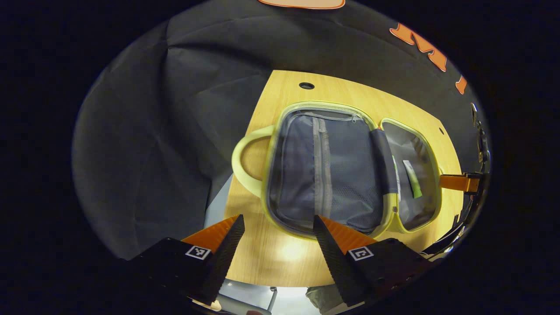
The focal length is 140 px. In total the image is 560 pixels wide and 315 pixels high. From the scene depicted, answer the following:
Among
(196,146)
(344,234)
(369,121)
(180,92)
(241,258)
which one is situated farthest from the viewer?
(196,146)

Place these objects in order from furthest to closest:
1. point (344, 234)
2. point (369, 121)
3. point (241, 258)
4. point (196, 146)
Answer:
point (196, 146) → point (369, 121) → point (241, 258) → point (344, 234)

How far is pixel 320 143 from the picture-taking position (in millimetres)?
275

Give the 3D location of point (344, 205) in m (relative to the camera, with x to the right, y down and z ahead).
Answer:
(0.112, 0.089, 0.212)

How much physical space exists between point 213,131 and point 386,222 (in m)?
0.768

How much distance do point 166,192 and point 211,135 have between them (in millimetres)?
401

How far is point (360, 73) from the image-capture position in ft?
1.353

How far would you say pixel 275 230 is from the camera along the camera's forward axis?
0.683 feet

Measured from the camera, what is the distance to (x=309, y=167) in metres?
0.250

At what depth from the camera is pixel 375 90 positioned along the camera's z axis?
457mm

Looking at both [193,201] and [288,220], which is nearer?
[288,220]

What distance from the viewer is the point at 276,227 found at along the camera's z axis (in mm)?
162

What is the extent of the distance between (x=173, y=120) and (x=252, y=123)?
418 millimetres

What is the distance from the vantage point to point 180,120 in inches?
19.11

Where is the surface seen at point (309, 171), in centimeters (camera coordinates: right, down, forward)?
(5.4, 2.3, 24.6)

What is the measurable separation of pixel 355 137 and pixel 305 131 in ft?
0.393

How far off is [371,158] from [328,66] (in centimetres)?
47.3

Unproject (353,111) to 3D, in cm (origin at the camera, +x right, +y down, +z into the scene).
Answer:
(18.3, -13.5, 29.3)

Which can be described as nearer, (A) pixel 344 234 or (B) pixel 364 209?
(A) pixel 344 234

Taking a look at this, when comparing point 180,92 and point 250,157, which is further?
point 180,92

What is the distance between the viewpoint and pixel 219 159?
0.820 m

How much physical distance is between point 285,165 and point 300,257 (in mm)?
191

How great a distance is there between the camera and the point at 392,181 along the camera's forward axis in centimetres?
19.2
